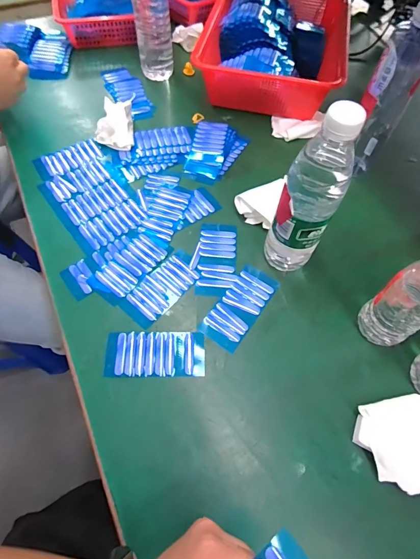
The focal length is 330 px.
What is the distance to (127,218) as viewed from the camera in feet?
1.651

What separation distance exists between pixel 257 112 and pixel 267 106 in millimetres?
21

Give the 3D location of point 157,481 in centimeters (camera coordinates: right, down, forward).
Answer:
(-5.5, 21.4, 35.3)

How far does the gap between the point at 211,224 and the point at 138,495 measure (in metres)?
0.352

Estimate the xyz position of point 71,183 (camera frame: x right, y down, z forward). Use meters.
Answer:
(-0.223, -0.155, 0.537)

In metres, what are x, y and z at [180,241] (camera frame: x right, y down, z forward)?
(-0.043, -0.056, 0.488)

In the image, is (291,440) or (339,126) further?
(291,440)

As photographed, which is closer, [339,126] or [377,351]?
[339,126]

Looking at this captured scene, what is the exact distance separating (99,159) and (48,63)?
0.265m

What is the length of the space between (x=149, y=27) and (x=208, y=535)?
28.52 inches

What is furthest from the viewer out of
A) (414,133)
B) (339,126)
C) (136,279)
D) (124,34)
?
(124,34)

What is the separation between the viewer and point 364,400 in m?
0.381

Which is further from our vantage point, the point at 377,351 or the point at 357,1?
the point at 357,1

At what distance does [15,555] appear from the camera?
0.280 meters

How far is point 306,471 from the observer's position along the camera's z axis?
1.165 feet

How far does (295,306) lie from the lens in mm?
442

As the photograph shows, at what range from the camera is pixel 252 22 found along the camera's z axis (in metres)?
0.598

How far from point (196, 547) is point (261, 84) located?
61.8cm

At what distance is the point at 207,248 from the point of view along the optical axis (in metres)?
0.486

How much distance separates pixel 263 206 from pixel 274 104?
0.221 meters

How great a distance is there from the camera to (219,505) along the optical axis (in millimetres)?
341

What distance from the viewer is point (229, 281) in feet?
1.504

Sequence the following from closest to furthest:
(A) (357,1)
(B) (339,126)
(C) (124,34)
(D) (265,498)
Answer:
(B) (339,126), (D) (265,498), (C) (124,34), (A) (357,1)
